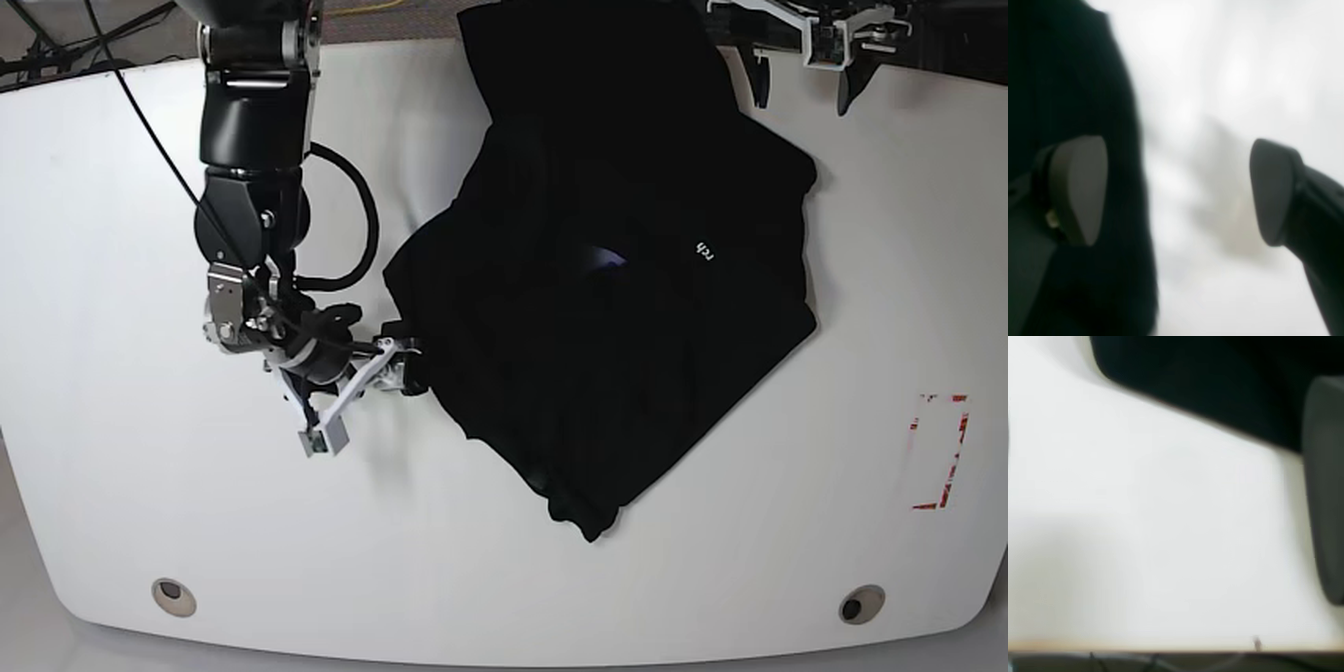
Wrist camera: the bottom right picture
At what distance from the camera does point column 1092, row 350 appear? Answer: About 8.5 inches
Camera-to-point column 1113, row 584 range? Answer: About 7.9 inches
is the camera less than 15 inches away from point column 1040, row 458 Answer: Yes
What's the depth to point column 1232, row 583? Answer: About 7.5 inches
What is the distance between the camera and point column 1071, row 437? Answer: About 8.4 inches
